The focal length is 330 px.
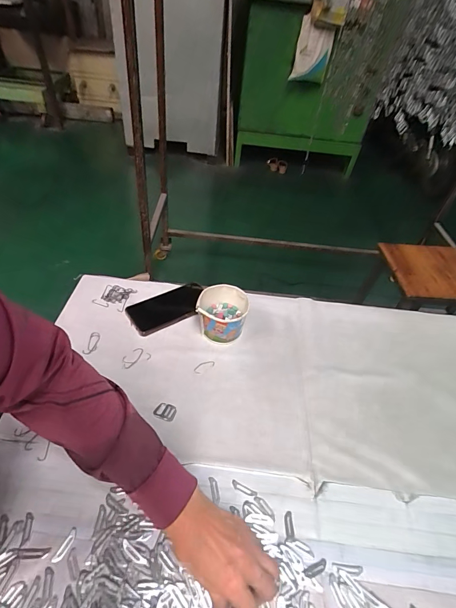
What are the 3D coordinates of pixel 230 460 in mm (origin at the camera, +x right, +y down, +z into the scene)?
(3, 226, 470)

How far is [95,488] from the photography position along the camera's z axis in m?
0.42

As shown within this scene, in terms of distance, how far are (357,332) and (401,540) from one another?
1.188 feet

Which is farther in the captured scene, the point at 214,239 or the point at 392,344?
the point at 214,239

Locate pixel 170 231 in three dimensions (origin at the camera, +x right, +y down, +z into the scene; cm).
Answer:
(-36.1, -45.0, 208.4)

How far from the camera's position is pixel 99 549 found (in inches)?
14.85

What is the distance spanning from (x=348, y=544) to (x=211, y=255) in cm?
187.5

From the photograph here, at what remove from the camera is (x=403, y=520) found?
0.44 m

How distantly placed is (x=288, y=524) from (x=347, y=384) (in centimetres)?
25.7

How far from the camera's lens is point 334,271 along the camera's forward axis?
213.8cm

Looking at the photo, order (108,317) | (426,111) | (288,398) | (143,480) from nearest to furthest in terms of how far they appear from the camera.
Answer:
1. (143,480)
2. (288,398)
3. (108,317)
4. (426,111)

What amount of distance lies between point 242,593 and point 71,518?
22.6cm

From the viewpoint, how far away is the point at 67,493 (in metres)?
0.42

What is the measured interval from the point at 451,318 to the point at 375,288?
73.8 cm

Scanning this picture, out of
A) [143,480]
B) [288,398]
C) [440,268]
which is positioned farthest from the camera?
[440,268]

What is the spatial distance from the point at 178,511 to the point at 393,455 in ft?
1.17

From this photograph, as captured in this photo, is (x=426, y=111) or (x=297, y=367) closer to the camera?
(x=297, y=367)

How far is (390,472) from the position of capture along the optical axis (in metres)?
0.49

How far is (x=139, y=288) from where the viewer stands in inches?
27.84

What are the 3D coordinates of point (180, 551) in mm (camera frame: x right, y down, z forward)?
(-46, 240, 313)

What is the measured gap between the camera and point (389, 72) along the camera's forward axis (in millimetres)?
1421

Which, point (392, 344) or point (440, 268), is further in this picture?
point (440, 268)

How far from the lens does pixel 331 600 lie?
0.37 meters
